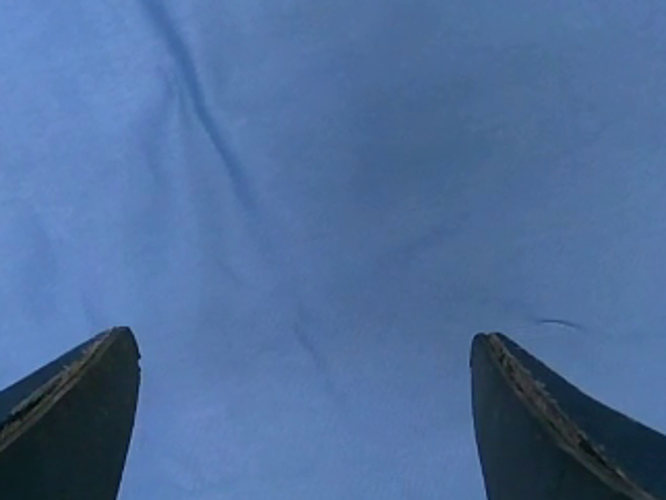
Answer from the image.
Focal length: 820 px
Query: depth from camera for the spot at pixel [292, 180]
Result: 10.2 inches
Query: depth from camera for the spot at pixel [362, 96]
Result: 9.9 inches
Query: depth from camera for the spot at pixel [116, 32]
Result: 10.0 inches
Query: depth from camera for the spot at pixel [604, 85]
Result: 9.7 inches
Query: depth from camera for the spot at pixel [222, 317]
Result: 10.7 inches
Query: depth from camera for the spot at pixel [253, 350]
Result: 10.7 inches
